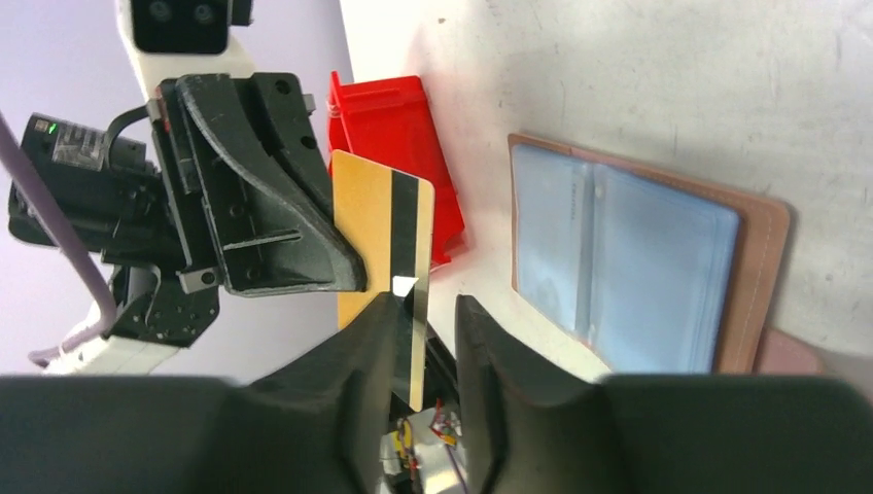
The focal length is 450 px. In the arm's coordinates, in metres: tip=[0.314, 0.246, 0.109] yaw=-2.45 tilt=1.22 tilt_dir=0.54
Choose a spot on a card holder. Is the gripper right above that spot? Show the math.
Card holder: pixel (626, 242)
Going straight down, the gripper lands at: (424, 301)
Offset right in the picture ≈ -0.008 m, ignoring height (the point only appears right of the landing spot because of the viewpoint)
Offset up in the picture ≈ -0.008 m, ignoring height (the point only appears above the landing spot because of the viewpoint)
Picture right, in the arm's axes = (cos(yaw), sin(yaw)) = (cos(-2.45), sin(-2.45)) = (-0.770, -0.638)
Picture up, in the arm's axes = (-sin(yaw), cos(yaw)) = (0.638, -0.770)
Move = offset right × picture right + offset up × picture up = -0.008 × (-0.770, -0.638) + (-0.008) × (0.638, -0.770) = (0.001, 0.011) m
Target = tip + move = (0.314, 0.246) + (0.001, 0.011) = (0.315, 0.257) m
Distance to move = √(0.001² + 0.011²) = 0.011 m
Lined up (within 0.02 m)? 0.011 < 0.02, so yes
